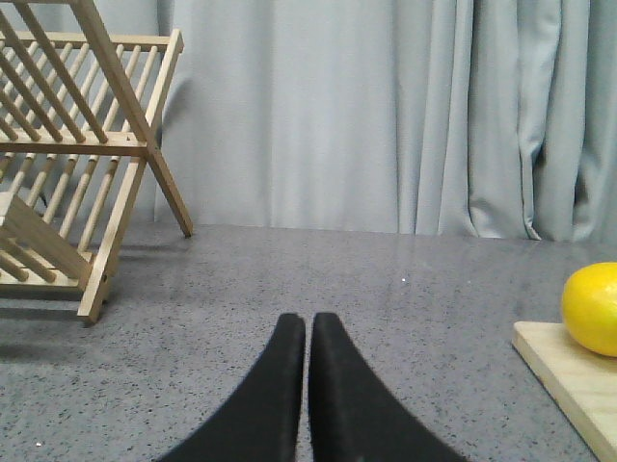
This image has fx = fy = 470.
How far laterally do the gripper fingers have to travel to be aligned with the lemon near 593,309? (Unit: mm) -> Right: 189 mm.
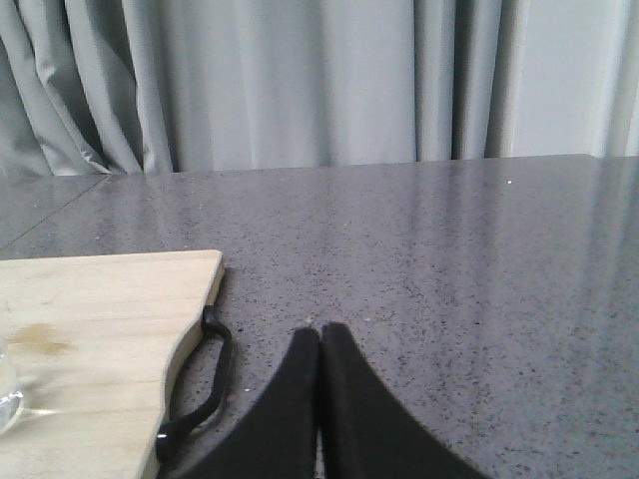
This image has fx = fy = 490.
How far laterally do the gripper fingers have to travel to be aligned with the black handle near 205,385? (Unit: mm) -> Left: 62 mm.
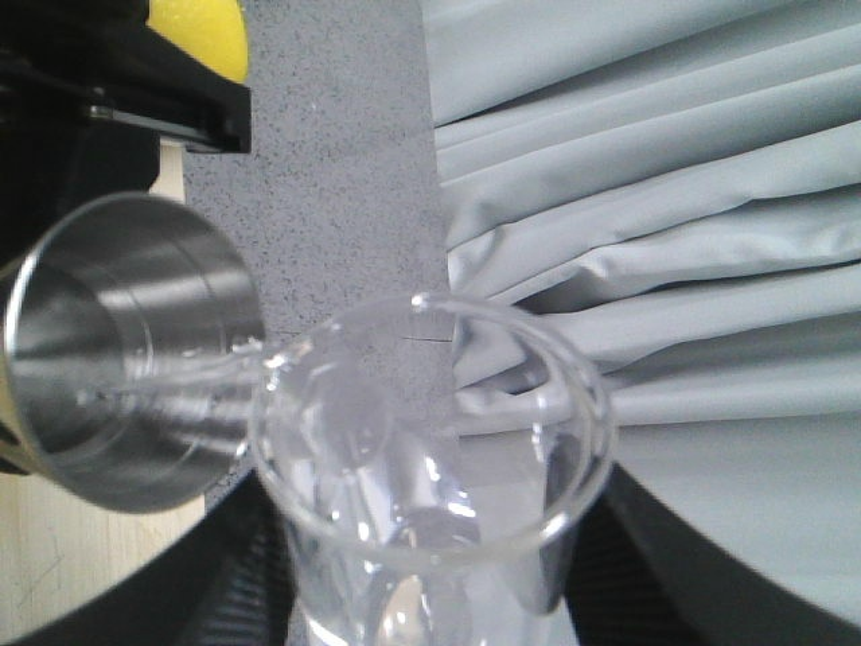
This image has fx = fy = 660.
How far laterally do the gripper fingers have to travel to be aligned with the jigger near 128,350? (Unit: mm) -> Left: 55 mm.
